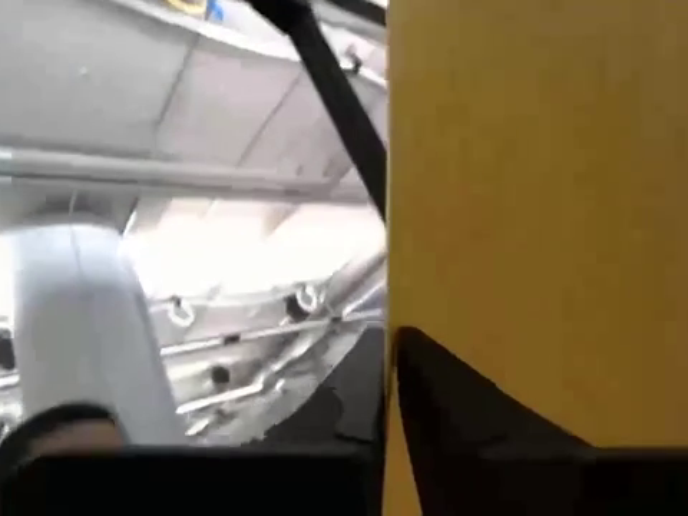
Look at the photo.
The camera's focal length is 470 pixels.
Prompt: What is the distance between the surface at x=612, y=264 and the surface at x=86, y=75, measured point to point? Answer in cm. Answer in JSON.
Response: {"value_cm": 216.3}

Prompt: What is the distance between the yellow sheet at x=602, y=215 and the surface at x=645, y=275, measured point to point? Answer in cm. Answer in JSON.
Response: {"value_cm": 2.2}

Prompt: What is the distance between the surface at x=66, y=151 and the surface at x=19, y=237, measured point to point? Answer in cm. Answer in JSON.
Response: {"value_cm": 58.8}

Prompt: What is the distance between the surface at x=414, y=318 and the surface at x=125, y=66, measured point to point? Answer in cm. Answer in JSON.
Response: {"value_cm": 213.0}

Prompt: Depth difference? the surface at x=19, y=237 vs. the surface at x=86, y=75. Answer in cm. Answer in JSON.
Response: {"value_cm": 50.3}

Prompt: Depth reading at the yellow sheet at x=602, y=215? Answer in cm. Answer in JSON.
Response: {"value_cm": 13.4}

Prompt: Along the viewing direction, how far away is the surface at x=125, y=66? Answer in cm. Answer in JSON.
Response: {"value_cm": 187.6}

